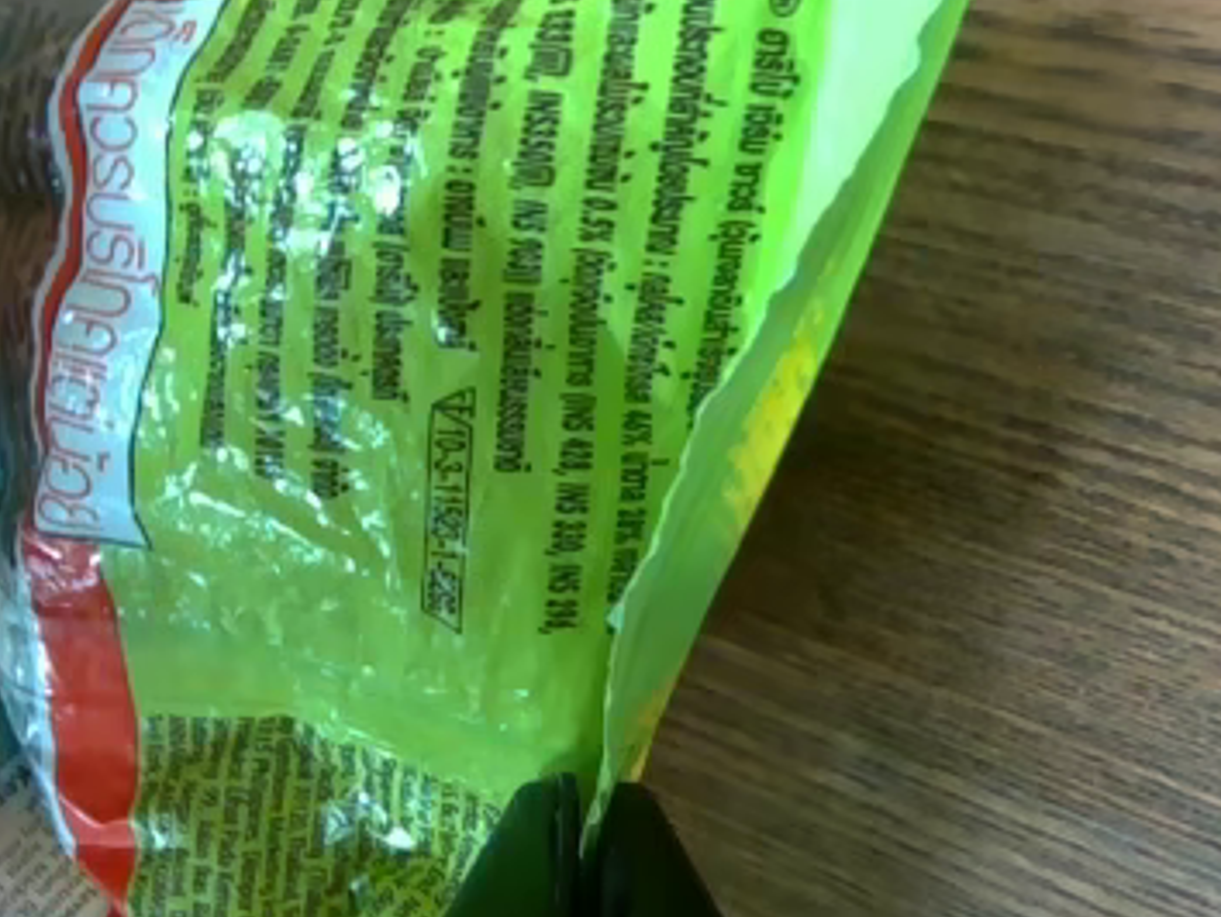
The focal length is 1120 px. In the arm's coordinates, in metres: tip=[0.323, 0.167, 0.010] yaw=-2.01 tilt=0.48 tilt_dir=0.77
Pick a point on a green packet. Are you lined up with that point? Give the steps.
Green packet: pixel (332, 260)
Where the gripper would land: (681, 715)
Error right in the picture ≈ -0.020 m
Error up in the picture ≈ 0.048 m
Picture right, in the arm's axes = (cos(yaw), sin(yaw)) = (cos(-2.01), sin(-2.01)) = (-0.425, -0.905)
Picture up, in the arm's axes = (-sin(yaw), cos(yaw)) = (0.905, -0.425)
Move = error right × picture right + error up × picture up = -0.020 × (-0.425, -0.905) + 0.048 × (0.905, -0.425) = (0.052, -0.002) m
Target = tip + move = (0.323, 0.167) + (0.052, -0.002) = (0.375, 0.165) m
Length of the move = √(0.052² + (-0.002)²) = 0.052 m
Lined up (within 0.02 m)? 0.052 ≥ 0.02, so no
